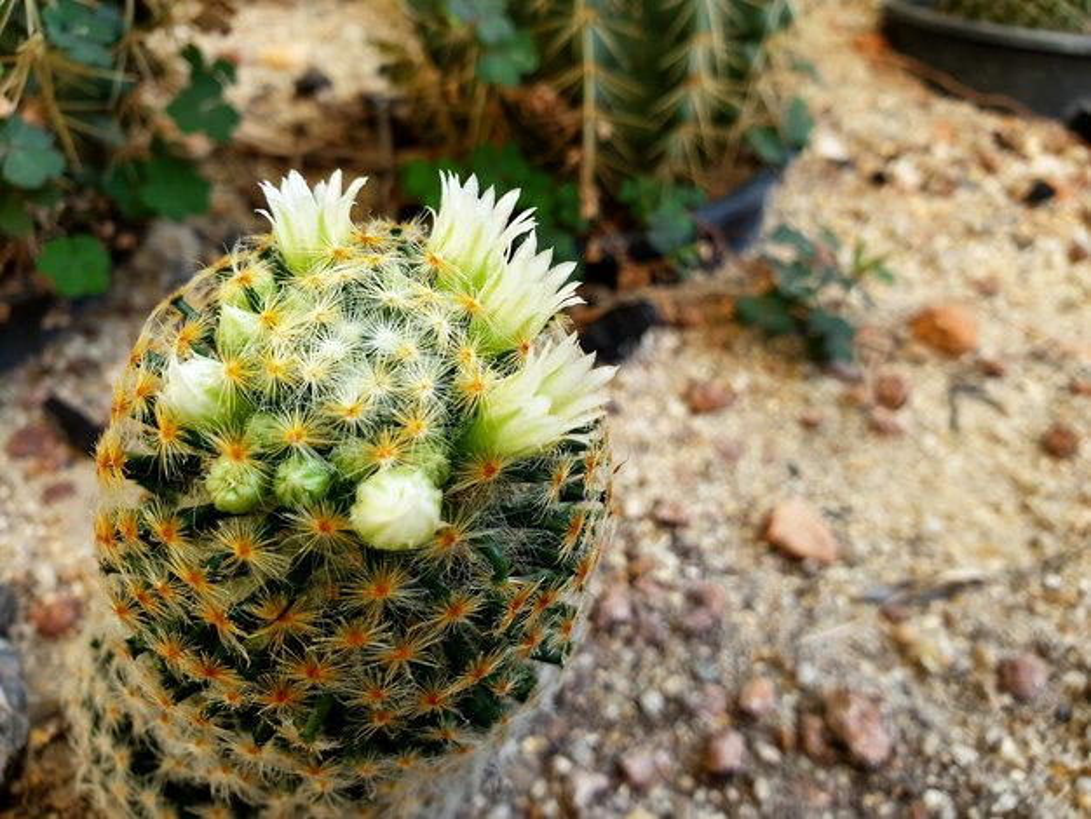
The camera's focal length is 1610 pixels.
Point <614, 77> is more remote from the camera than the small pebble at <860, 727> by 9cm.
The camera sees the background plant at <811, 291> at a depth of 46cm.
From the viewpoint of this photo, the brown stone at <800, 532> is 41cm away.
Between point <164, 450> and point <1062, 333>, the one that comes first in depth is point <164, 450>.
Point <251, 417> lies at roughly 27cm from the camera.
